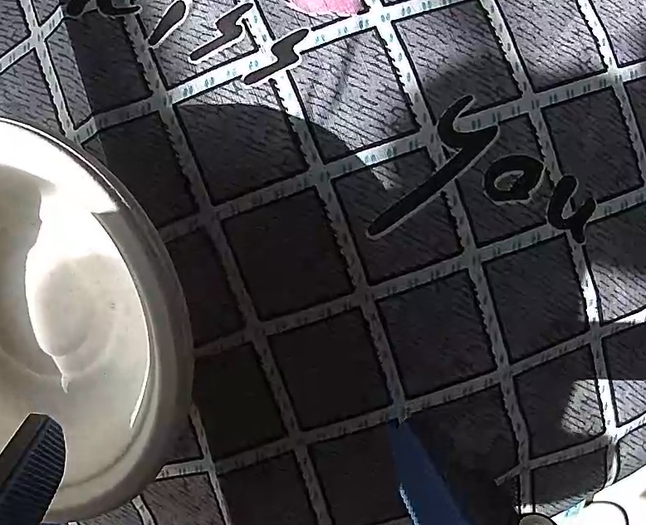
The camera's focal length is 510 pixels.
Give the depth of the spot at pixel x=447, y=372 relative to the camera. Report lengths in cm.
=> Approximately 19.9cm
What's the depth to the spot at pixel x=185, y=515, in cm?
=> Approximately 20.4cm
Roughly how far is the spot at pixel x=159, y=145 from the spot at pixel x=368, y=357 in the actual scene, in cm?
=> Approximately 11.5cm
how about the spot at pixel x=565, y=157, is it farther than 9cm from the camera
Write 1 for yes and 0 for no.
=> 1
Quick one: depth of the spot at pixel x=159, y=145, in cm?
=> Approximately 18.5cm
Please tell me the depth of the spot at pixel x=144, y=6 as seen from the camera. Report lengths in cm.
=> Approximately 17.7cm
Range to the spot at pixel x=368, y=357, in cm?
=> Approximately 19.9cm
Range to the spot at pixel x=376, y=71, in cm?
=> Approximately 18.3cm
